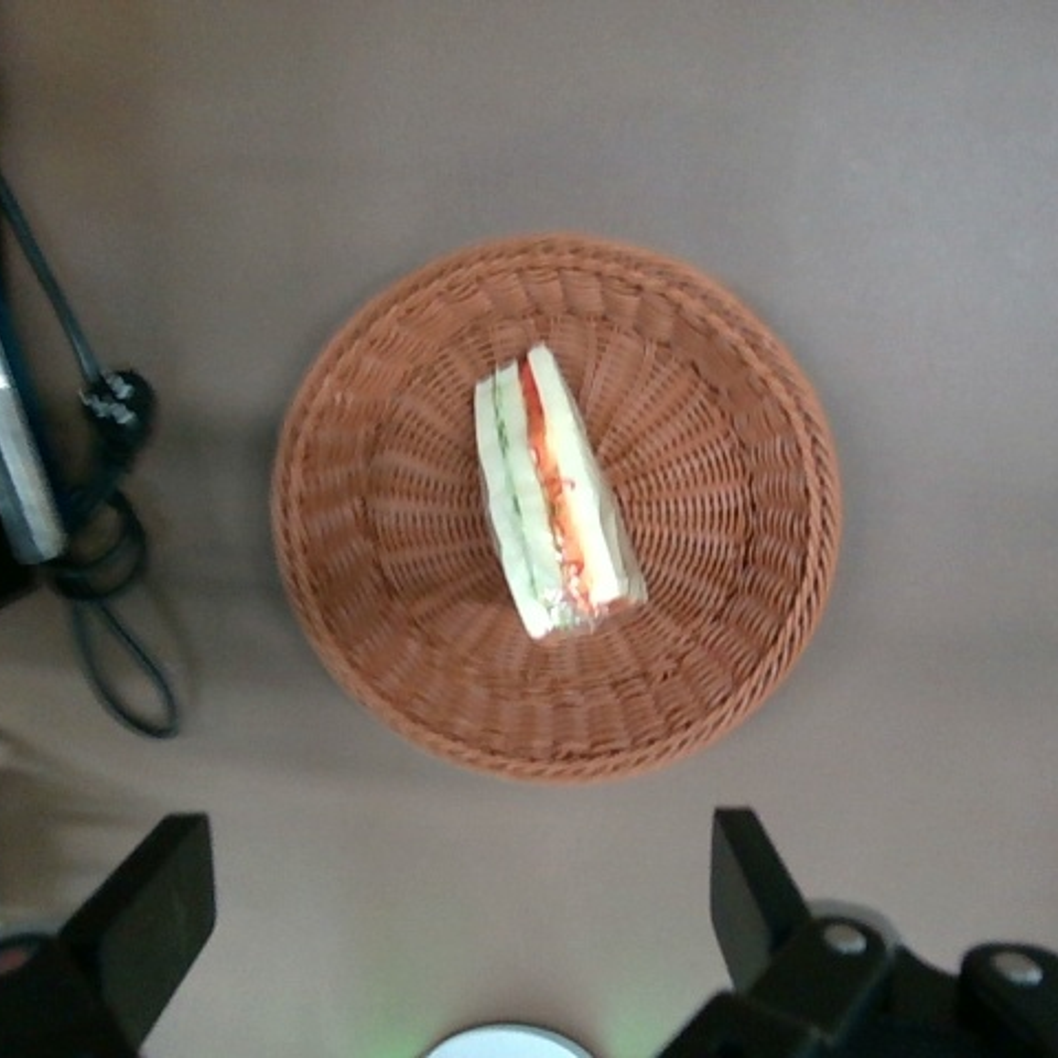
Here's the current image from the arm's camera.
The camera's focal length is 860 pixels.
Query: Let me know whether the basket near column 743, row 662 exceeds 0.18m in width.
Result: yes
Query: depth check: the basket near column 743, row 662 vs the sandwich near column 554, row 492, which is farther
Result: The basket lies farther out.
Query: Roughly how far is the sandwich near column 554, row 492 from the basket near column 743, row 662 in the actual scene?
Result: The distance is about 15.7cm.
